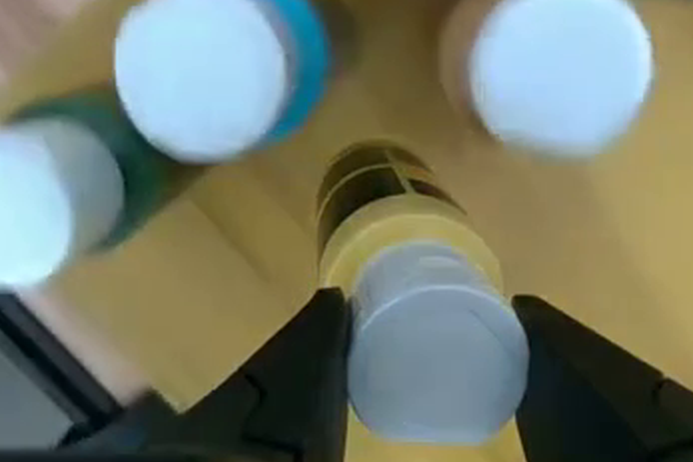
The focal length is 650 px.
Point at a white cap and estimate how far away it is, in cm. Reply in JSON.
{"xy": [22, 183], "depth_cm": 10.7}
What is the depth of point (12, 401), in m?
0.242
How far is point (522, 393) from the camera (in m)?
0.092
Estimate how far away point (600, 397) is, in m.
0.070
